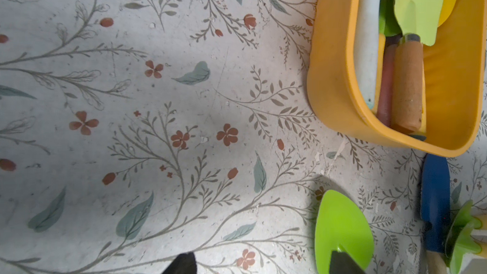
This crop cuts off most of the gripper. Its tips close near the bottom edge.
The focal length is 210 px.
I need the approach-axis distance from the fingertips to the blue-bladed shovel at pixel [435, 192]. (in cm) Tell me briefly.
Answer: 14.0 cm or so.
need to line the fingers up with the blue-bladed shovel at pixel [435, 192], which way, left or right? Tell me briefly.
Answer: Right, no doubt.
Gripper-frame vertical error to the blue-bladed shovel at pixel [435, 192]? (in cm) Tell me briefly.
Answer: It's 7.4 cm down in the gripper's frame.
